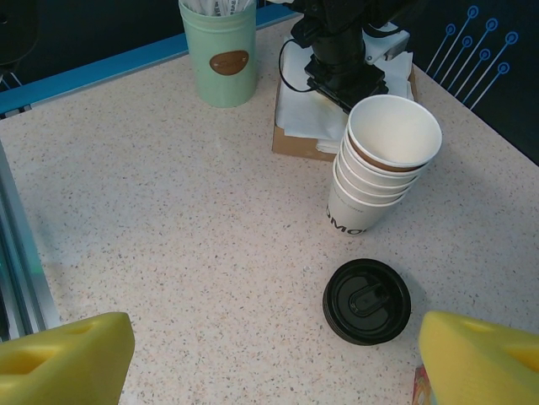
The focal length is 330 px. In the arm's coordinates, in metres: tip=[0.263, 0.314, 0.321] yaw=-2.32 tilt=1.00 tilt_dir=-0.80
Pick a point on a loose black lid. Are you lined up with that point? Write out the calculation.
Loose black lid: pixel (366, 300)
Where the gripper would land if lowered vertically: (256, 382)
Error right in the picture ≈ 0.121 m
Error up in the picture ≈ 0.078 m
Picture right, in the arm's axes = (cos(yaw), sin(yaw)) = (cos(-2.32), sin(-2.32)) = (-0.681, -0.732)
Picture up, in the arm's axes = (-sin(yaw), cos(yaw)) = (0.732, -0.681)
Move = error right × picture right + error up × picture up = 0.121 × (-0.681, -0.732) + 0.078 × (0.732, -0.681) = (-0.025, -0.142) m
New position = tip + move = (0.263, 0.314) + (-0.025, -0.142) = (0.238, 0.172) m
Distance to move = √((-0.025)² + (-0.142)²) = 0.144 m
Lined up (within 0.02 m)? 0.144 ≥ 0.02, so no
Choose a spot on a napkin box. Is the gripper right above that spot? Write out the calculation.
Napkin box: pixel (296, 142)
Where the gripper would land if lowered vertically: (256, 382)
Error right in the picture ≈ 0.051 m
Error up in the picture ≈ 0.305 m
Picture right, in the arm's axes = (cos(yaw), sin(yaw)) = (cos(-2.32), sin(-2.32)) = (-0.681, -0.732)
Picture up, in the arm's axes = (-sin(yaw), cos(yaw)) = (0.732, -0.681)
Move = error right × picture right + error up × picture up = 0.051 × (-0.681, -0.732) + 0.305 × (0.732, -0.681) = (0.189, -0.245) m
New position = tip + move = (0.263, 0.314) + (0.189, -0.245) = (0.452, 0.069) m
Distance to move = √(0.189² + (-0.245)²) = 0.309 m
Lined up (within 0.02 m)? 0.309 ≥ 0.02, so no
